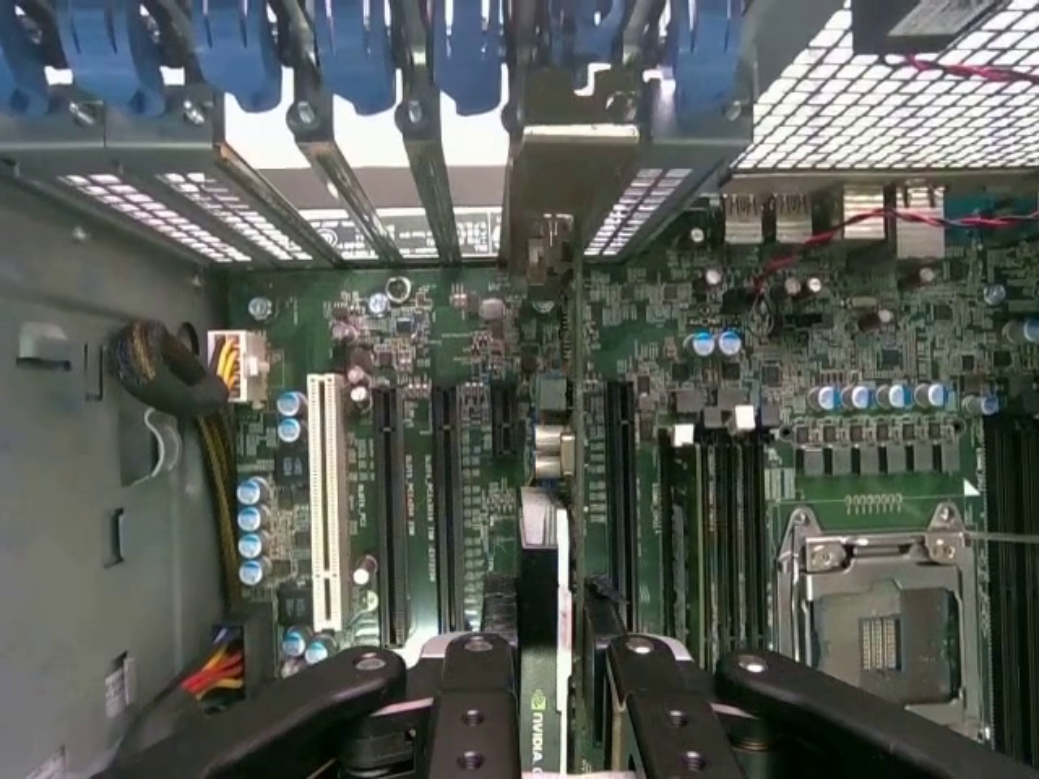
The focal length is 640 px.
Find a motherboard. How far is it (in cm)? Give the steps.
Pixel: (737, 445)
Edges: (239, 515), (1027, 483)
Size in pixels = √((1027 - 239)² + (515 - 483)²) = 789 px
Real size ≈ 28.8 cm
Distance from the camera = focal length · real size / size in pixels = 640 · 28.8 / 789 = 23.4 cm
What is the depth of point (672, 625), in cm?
23.2
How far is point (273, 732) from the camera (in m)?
0.082
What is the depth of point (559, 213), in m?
0.157
